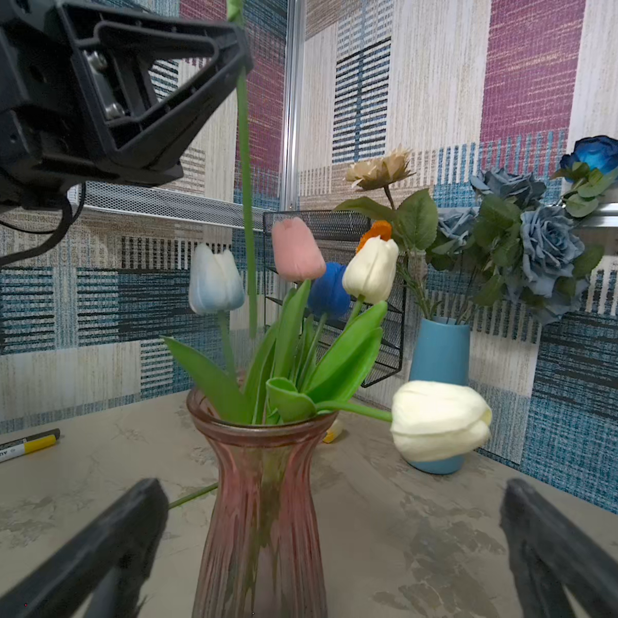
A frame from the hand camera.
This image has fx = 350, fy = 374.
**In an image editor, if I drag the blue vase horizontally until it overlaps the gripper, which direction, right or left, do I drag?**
left

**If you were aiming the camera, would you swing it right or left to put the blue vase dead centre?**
right

